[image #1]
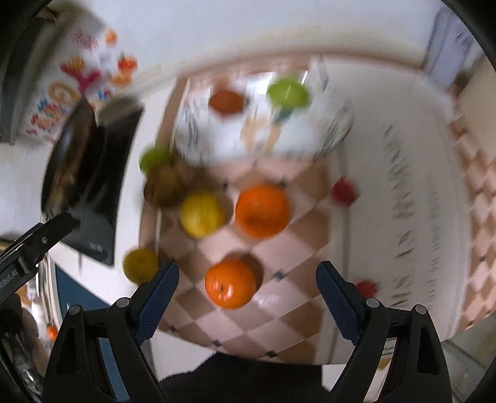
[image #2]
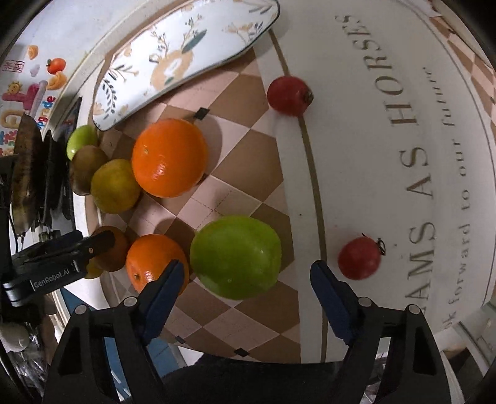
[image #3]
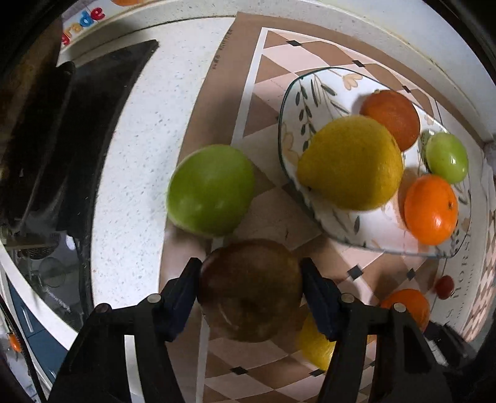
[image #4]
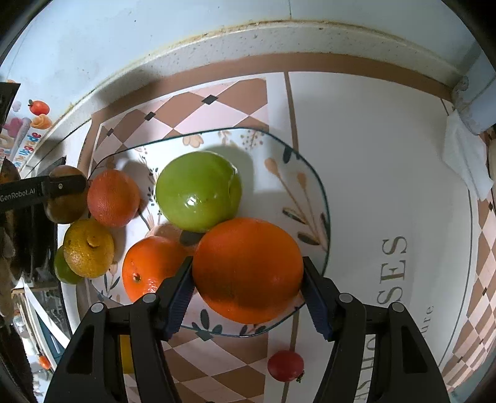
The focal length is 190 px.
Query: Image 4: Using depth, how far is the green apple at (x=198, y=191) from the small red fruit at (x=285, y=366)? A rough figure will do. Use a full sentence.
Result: The vector from the green apple at (x=198, y=191) to the small red fruit at (x=285, y=366) has a length of 15 centimetres.
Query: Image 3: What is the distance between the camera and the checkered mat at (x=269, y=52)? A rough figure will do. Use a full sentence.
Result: The picture puts the checkered mat at (x=269, y=52) at a depth of 15 centimetres.
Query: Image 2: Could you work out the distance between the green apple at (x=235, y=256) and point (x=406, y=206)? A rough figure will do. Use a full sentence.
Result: The distance of the green apple at (x=235, y=256) from point (x=406, y=206) is about 13 centimetres.
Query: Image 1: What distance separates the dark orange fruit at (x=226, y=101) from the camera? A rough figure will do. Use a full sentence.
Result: From where the picture was taken, the dark orange fruit at (x=226, y=101) is about 25 centimetres away.
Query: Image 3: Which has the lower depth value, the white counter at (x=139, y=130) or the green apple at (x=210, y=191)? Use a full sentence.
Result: Between the white counter at (x=139, y=130) and the green apple at (x=210, y=191), the one closer to the camera is the green apple.
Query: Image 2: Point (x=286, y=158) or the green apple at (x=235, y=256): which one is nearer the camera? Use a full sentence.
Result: Point (x=286, y=158) and the green apple at (x=235, y=256) differ in depth, and the closer of them is the green apple at (x=235, y=256).
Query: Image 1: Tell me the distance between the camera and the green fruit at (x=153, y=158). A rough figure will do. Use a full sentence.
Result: Along the camera's viewing axis, the green fruit at (x=153, y=158) is 28 centimetres out.
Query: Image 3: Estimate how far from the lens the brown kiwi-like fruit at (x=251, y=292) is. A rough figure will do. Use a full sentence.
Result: The brown kiwi-like fruit at (x=251, y=292) sits 8 centimetres from the camera.
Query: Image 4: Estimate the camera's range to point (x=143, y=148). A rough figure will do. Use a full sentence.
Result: Along the camera's viewing axis, point (x=143, y=148) is 16 centimetres out.
